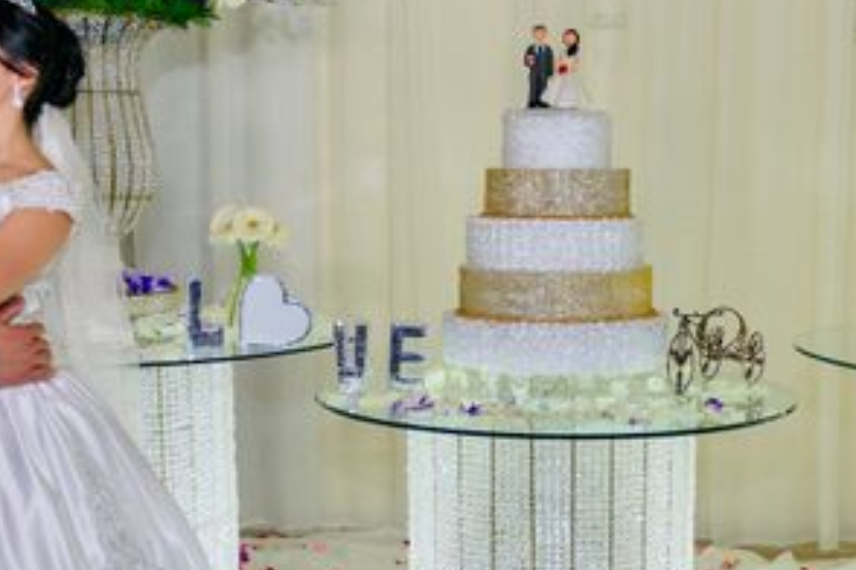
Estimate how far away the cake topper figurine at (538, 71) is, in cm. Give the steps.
Edge pixels: (539, 24), (539, 107)
Physical size ≈ 21.2 cm
Apparent size = 107 - 24 = 83 px
Focal length ≈ 1400 px
Depth = focal length × physical size / apparent size = 1400 × 21.2 / 83 = 357.6 cm
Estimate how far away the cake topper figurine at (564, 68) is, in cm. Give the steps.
Edge pixels: (566, 28), (565, 108)
Physical size ≈ 20.3 cm
Apparent size = √((566 - 565)² + (108 - 28)²) = 80 px
Depth = focal length × physical size / apparent size = 1400 × 20.3 / 80 = 355.2 cm
